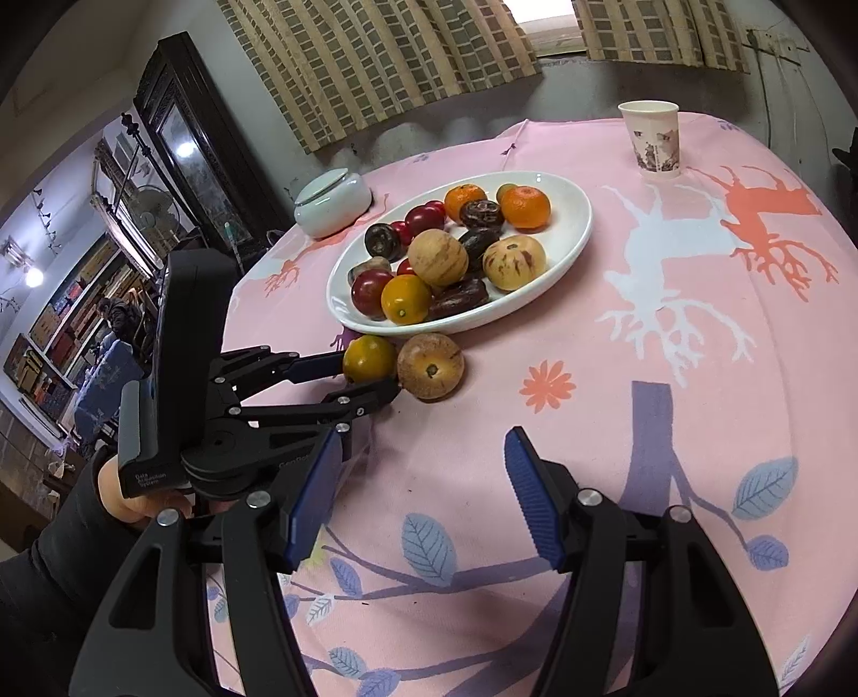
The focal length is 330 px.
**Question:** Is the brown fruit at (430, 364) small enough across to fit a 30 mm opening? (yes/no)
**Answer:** No

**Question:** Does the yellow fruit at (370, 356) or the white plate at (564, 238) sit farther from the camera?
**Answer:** The white plate

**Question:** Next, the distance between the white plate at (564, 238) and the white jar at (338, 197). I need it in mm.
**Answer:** 372 mm

